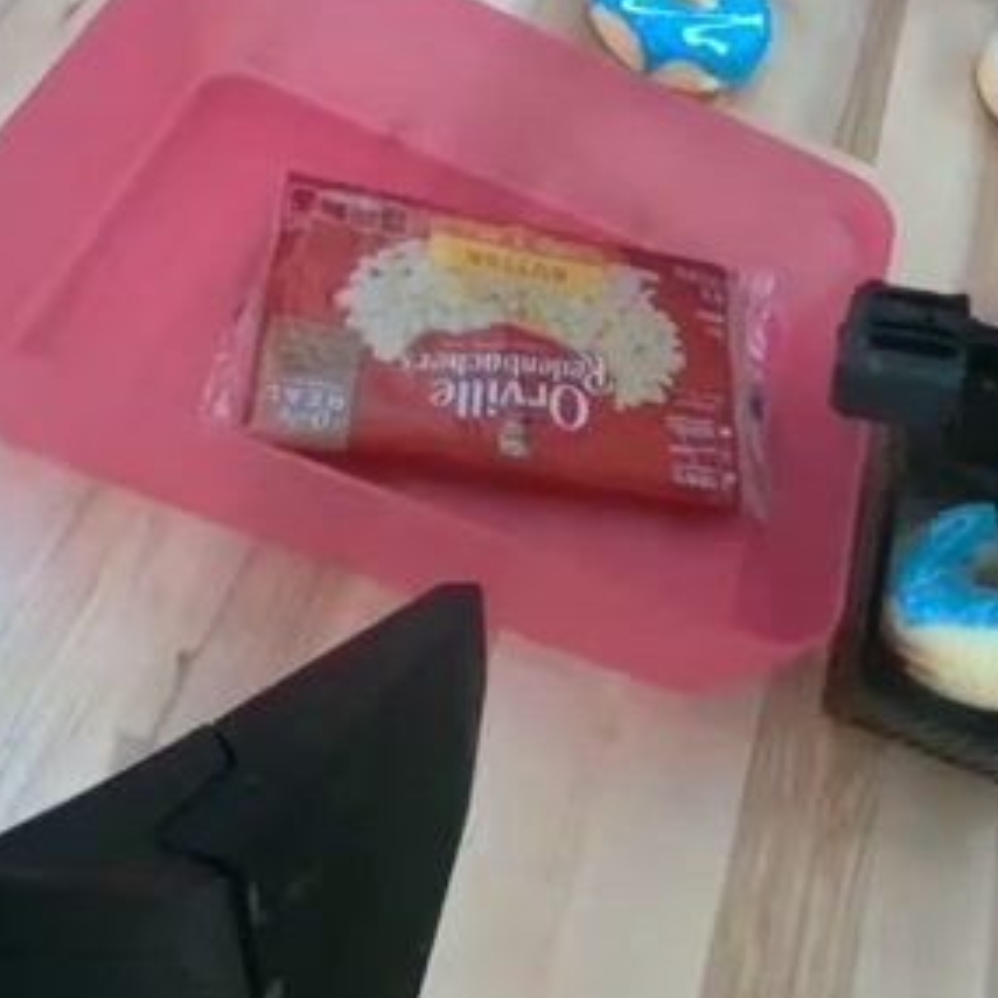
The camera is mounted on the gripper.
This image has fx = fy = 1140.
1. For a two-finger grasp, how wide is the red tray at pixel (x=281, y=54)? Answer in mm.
255 mm
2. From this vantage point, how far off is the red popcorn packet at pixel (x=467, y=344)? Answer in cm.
37.1 cm
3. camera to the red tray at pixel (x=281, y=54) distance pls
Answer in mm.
407 mm
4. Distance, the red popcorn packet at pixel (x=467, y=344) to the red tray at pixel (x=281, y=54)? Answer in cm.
13.5 cm
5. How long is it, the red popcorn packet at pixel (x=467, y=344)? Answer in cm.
17.5 cm
